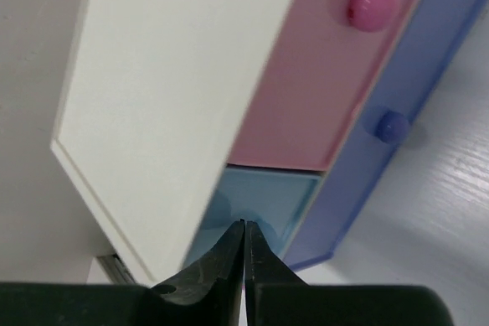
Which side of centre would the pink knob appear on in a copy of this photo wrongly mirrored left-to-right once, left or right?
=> Left
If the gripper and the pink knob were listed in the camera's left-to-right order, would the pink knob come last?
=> Yes
